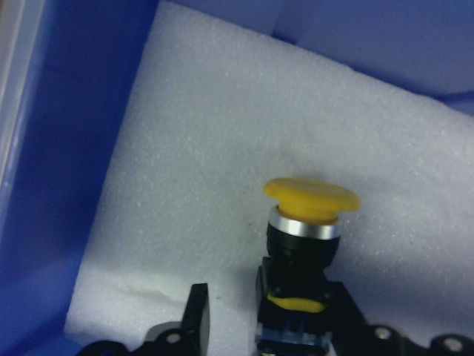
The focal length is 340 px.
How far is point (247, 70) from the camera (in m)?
0.150
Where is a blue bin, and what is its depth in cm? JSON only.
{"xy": [413, 44], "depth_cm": 10.7}
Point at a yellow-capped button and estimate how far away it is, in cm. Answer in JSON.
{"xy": [309, 202], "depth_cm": 12.5}
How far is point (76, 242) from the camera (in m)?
0.160
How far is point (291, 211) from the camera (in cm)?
13.1
